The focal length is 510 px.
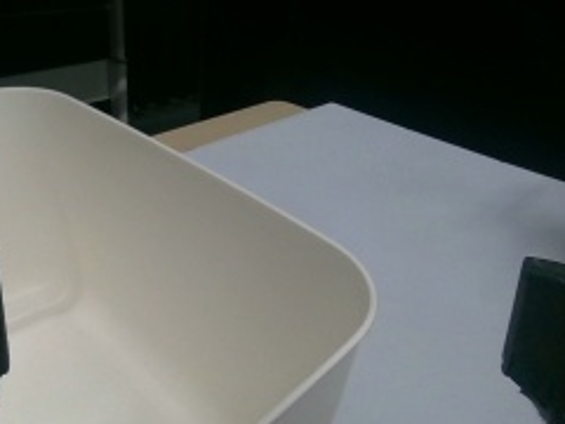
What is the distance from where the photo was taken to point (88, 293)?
33.8 centimetres

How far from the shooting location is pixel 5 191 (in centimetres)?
30.4

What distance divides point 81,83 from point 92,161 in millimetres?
1900

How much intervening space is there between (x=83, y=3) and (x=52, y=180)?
1.931 m

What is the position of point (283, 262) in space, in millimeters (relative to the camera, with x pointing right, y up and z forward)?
(0, -20, 205)

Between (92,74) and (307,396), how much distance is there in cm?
211.5

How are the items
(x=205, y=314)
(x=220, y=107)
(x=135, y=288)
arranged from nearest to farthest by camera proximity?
1. (x=205, y=314)
2. (x=135, y=288)
3. (x=220, y=107)

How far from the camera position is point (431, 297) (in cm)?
42.0

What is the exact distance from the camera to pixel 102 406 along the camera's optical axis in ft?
0.913

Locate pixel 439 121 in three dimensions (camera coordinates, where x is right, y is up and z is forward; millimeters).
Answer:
(307, 179, 1084)

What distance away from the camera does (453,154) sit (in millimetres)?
681

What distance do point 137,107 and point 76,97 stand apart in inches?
24.61

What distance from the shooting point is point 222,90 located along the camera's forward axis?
1.788 m

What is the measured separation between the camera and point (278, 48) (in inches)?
60.59

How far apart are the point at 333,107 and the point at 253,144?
0.201m

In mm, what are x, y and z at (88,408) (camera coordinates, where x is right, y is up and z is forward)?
(-111, -113, 276)

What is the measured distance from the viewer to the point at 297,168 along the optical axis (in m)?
0.600

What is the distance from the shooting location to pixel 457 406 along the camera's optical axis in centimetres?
32.6

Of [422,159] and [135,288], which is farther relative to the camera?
[422,159]

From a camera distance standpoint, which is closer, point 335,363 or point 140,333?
point 335,363

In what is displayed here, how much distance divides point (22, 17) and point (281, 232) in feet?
6.578

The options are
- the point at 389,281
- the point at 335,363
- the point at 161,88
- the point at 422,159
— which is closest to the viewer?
the point at 335,363

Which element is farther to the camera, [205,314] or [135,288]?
[135,288]
